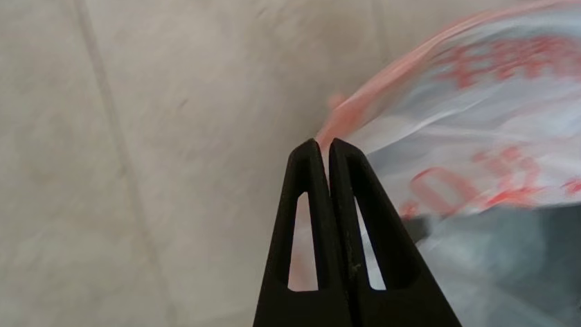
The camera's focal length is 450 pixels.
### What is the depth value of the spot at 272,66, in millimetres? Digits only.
487

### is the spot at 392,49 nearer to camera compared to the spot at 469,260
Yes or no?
no

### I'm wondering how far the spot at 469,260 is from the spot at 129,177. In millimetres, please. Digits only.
353

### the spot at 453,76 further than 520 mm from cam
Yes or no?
no

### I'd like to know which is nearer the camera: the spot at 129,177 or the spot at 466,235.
spot at 466,235

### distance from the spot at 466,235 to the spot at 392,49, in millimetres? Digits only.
233

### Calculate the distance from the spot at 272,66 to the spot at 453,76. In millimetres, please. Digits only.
299

